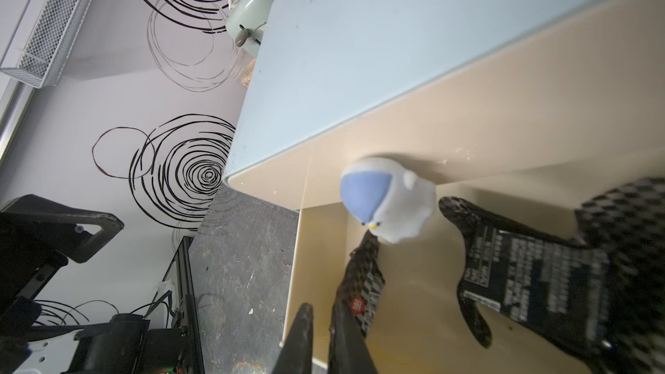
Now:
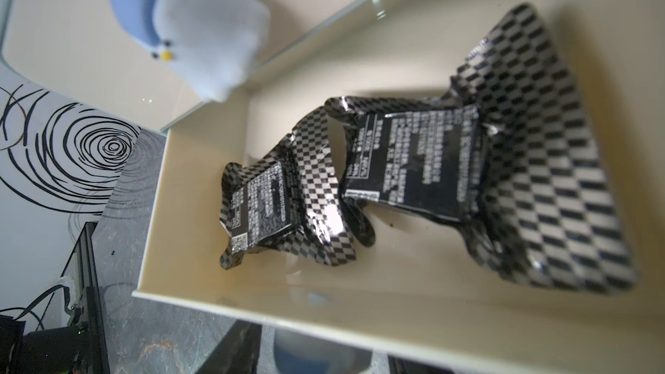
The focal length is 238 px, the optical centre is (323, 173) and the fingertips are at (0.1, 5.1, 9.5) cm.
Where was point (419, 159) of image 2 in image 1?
[542, 285]
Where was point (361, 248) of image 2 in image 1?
[478, 345]
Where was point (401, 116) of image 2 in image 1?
[522, 238]
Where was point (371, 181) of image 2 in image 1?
[491, 291]
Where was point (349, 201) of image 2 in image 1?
[466, 300]
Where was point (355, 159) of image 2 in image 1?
[473, 265]
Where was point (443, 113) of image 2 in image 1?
[569, 249]
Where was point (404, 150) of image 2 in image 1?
[526, 272]
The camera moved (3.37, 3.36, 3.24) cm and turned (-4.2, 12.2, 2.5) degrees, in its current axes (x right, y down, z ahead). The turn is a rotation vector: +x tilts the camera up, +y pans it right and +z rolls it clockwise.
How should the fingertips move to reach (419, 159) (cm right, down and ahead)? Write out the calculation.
Match in image 1: (542, 285)
Lens distortion: small, but non-square pixels can throw off triangulation
Depth by eye ≈ 7.7 cm
Right of the camera = (x - centre x) · depth / focal length = (419 - 323) · 7.7 / 238 = 3.1 cm
Down from the camera = (y - centre y) · depth / focal length = (159 - 173) · 7.7 / 238 = -0.5 cm
Offset = (right, down, depth) - fingertips = (3.1, -0.5, 7.7) - (0.1, 5.1, 9.5) = (3.0, -5.6, -1.8) cm
Would closing now pinch that exact spot? no
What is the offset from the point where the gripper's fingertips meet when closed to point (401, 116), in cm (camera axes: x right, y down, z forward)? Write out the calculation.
Match in image 1: (522, 238)
Lens distortion: small, but non-square pixels can throw off triangulation
Depth by eye ≈ 8.5 cm
Right of the camera = (x - centre x) · depth / focal length = (401 - 323) · 8.5 / 238 = 2.8 cm
Down from the camera = (y - centre y) · depth / focal length = (116 - 173) · 8.5 / 238 = -2.0 cm
Offset = (right, down, depth) - fingertips = (2.8, -2.0, 8.5) - (0.1, 5.1, 9.5) = (2.7, -7.1, -1.0) cm
Would closing now pinch that exact spot? no
